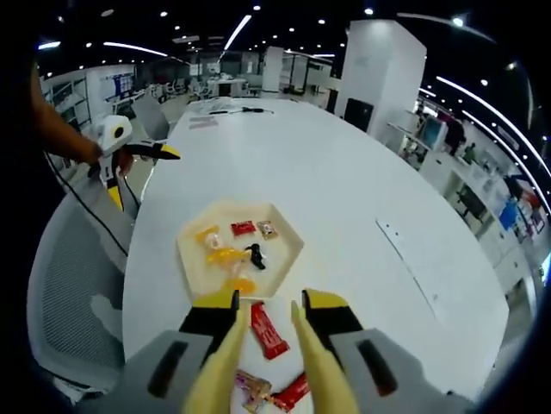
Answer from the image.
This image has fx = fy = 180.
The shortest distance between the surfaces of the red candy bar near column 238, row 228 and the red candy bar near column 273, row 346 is 13.3 cm.
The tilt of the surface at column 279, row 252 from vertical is 87°.
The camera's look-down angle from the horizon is 42°.
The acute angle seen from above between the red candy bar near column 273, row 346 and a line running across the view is 60°.
